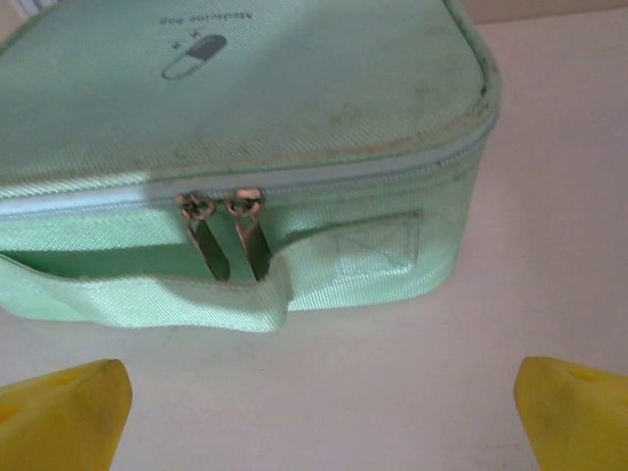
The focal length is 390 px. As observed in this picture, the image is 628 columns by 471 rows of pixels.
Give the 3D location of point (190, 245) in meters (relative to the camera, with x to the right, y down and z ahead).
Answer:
(-0.044, 0.004, 0.138)

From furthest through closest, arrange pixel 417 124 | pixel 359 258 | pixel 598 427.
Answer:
pixel 359 258 → pixel 417 124 → pixel 598 427

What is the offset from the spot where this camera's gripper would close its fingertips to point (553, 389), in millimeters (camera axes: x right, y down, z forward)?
(48, -3, -14)

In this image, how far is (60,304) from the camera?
6.97 inches

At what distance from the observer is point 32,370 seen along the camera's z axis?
0.18 metres

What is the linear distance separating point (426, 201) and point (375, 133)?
3.0cm

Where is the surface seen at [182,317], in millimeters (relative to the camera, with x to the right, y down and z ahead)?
(-52, 33, 152)

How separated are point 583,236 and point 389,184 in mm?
128

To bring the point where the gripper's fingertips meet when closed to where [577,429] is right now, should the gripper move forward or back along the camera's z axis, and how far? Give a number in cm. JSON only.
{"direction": "back", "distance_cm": 2.1}

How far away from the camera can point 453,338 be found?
16.5 centimetres

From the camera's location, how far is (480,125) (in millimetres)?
117

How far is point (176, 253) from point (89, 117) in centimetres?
7.2

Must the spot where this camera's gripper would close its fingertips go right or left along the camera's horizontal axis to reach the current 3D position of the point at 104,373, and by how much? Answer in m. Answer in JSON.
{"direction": "left", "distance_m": 0.048}

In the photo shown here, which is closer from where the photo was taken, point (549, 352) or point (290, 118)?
point (290, 118)

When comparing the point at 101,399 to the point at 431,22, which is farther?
the point at 431,22

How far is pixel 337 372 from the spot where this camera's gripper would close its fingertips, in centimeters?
7.3

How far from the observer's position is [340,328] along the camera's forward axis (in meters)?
0.18

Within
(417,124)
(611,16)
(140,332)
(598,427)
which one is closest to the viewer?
(598,427)

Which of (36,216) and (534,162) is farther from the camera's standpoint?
(534,162)

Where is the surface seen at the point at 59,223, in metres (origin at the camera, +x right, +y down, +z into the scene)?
(-0.091, -0.004, 0.137)

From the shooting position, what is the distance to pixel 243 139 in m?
0.13

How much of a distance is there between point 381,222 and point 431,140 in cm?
3.2

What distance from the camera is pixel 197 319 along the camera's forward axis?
152 mm

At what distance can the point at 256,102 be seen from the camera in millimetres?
146

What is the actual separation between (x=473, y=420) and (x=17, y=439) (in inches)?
5.48

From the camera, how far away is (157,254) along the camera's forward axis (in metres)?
0.14

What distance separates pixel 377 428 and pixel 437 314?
0.06 metres
